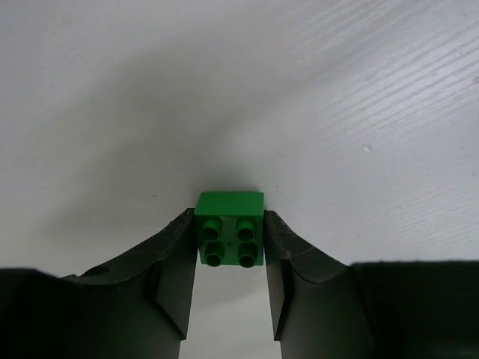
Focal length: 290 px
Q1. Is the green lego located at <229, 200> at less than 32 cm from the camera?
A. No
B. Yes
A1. B

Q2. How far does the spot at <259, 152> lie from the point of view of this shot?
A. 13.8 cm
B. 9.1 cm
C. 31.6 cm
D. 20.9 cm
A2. A

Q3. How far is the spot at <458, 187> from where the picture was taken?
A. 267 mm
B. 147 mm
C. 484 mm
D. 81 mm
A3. B

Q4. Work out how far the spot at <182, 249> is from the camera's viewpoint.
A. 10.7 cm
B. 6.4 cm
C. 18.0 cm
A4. A

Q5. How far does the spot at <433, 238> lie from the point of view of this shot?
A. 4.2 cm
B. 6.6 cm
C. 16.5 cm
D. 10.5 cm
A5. C

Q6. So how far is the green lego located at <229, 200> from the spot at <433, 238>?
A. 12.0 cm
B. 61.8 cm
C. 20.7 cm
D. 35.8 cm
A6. A

